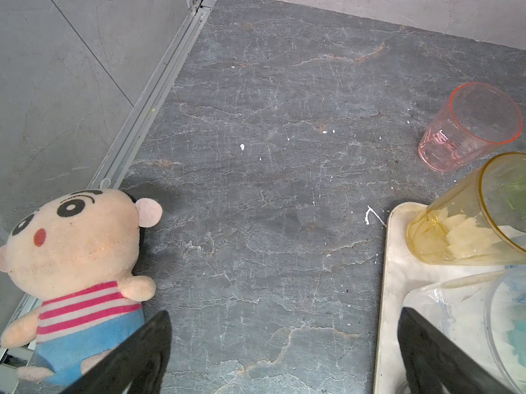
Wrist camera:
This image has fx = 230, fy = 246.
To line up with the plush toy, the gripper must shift left.
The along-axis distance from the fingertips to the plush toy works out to four inches.
